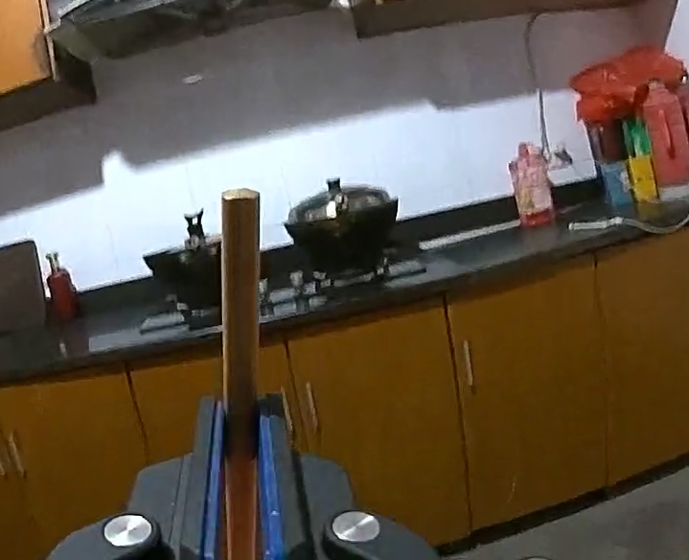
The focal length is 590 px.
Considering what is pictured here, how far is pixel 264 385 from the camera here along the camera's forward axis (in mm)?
1348

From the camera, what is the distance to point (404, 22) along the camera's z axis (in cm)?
175.3

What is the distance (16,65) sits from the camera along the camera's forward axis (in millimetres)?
1375

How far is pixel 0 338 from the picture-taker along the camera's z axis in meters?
1.664

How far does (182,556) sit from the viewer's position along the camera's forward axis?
2.82 inches

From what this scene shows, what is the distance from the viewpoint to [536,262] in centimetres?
138.7

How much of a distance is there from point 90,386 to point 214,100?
39.47 inches

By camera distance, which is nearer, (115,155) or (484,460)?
(484,460)

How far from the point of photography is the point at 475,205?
1.924 metres

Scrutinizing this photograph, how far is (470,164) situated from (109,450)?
1406 millimetres

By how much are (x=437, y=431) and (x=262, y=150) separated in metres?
1.021

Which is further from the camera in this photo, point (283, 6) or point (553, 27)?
point (553, 27)

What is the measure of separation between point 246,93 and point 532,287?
1.072m

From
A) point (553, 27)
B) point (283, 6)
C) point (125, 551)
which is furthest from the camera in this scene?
point (553, 27)

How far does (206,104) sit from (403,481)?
1284 mm

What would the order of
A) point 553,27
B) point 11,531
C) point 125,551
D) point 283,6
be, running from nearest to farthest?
point 125,551 < point 11,531 < point 283,6 < point 553,27

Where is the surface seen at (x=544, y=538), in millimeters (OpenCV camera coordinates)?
(569, 693, 1444)

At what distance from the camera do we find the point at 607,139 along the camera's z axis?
1.841m

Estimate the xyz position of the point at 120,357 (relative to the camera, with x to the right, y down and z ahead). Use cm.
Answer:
(-51.9, 18.4, 130.4)

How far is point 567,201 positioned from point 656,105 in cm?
48.5

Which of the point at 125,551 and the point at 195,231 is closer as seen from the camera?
the point at 125,551

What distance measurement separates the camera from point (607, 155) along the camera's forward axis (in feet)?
6.071

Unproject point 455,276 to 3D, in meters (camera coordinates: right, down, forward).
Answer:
(0.260, -0.007, 1.363)
